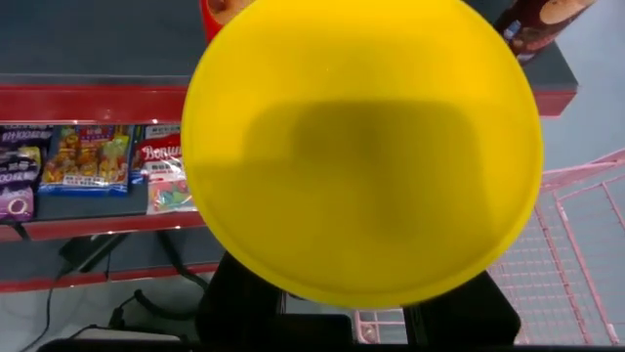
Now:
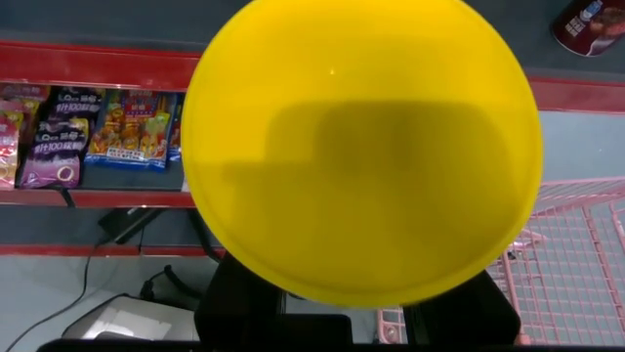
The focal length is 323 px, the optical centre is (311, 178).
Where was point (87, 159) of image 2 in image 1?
[41, 190]
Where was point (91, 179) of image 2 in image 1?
[46, 210]
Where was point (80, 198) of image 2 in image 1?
[36, 231]
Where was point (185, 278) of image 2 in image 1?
[158, 300]
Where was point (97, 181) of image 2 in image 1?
[53, 211]
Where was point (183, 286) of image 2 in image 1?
[157, 309]
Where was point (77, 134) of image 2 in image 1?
[28, 163]
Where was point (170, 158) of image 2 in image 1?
[132, 182]
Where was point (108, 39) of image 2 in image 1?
[58, 76]
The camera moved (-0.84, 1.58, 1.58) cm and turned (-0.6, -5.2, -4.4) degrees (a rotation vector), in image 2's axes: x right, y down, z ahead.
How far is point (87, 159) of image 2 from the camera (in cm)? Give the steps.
Same point in image 1: (41, 190)
Lens distortion: small
Without the rotation = (41, 190) rotated by (0.6, 5.2, 4.4) degrees = (87, 168)
Parallax in y = 168 - 159 = 9 px, too small to triangulate
Estimated depth ~ 67.8 cm
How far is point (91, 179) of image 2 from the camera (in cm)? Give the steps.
Same point in image 1: (46, 210)
Lens distortion: small
Without the rotation = (46, 210) rotated by (0.6, 5.2, 4.4) degrees = (91, 187)
Parallax in y = 187 - 179 = 8 px, too small to triangulate
Estimated depth ~ 68.3 cm
